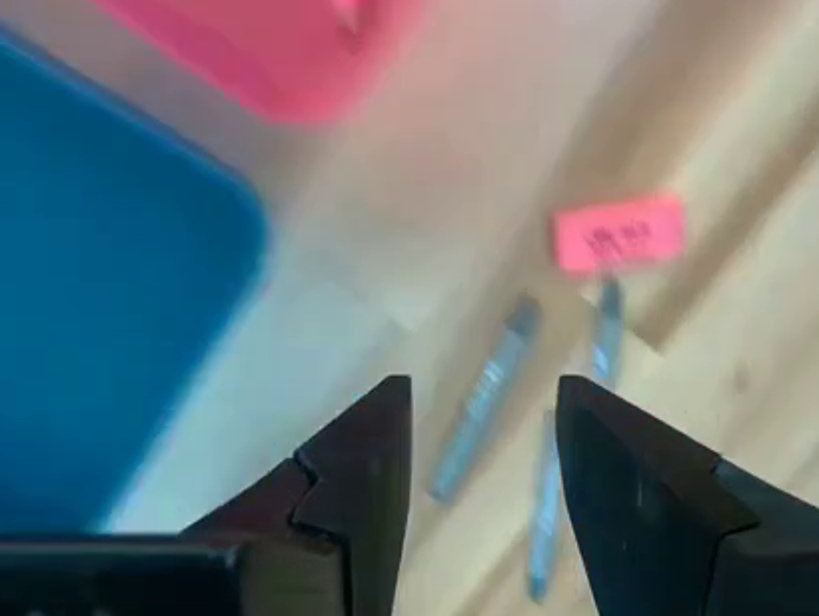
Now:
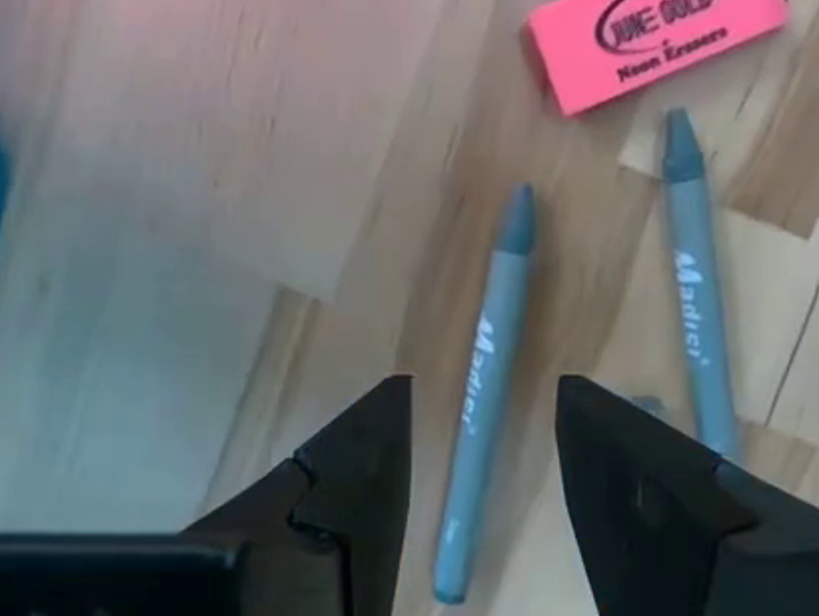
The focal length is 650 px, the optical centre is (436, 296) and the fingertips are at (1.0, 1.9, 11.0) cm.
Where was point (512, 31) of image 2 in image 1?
[545, 217]
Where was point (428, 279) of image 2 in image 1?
[468, 334]
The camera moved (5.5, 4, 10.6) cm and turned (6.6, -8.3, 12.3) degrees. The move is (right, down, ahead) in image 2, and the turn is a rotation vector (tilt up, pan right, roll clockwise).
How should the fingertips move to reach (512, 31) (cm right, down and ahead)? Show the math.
Same point in image 1: (545, 217)
Lens distortion: small
Without the rotation = (545, 217) rotated by (-6.6, 8.3, -12.3) degrees = (631, 258)
Parallax in y = 258 - 31 = 227 px
Pixels from centre = 258 - 296 = -38 px
Depth = (focal length * move down - pixels from centre * move ahead) / parallax = (650 * 4 - (-38) * 10.6) / 227 = (2600 - (-402.8)) / 227 = 3002.8 / 227 = 13.2 cm
Right of the camera = (x - centre x) * depth / focal length = (512 - 436) * 13.2 / 650 = 1.5 cm
Down from the camera = (y - centre y) * depth / focal length = (31 - 296) * 13.2 / 650 = -5.4 cm
From the fingertips = (right, down, depth) - fingertips = (1.5, -5.4, 13.2) - (1.0, 1.9, 11.0) = (0.5, -7.3, 2.2) cm
Between the fingers? no
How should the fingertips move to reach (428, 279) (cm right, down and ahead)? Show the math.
Same point in image 1: (468, 334)
Lens distortion: small
Without the rotation = (468, 334) rotated by (-6.6, 8.3, -12.3) degrees = (580, 393)
Parallax in x = 580 - 428 = 152 px
Pixels from centre = 580 - 436 = 144 px
Depth = (focal length * move right - pixels from centre * move ahead) / parallax = (650 * 5.5 - 144 * 10.6) / 152 = (3575 - 1526.4) / 152 = 2048.6 / 152 = 13.5 cm
Right of the camera = (x - centre x) * depth / focal length = (428 - 436) * 13.5 / 650 = -0.2 cm
Down from the camera = (y - centre y) * depth / focal length = (279 - 296) * 13.5 / 650 = -0.4 cm
From the fingertips = (right, down, depth) - fingertips = (-0.2, -0.4, 13.5) - (1.0, 1.9, 11.0) = (-1.2, -2.3, 2.5) cm
Between the fingers? no
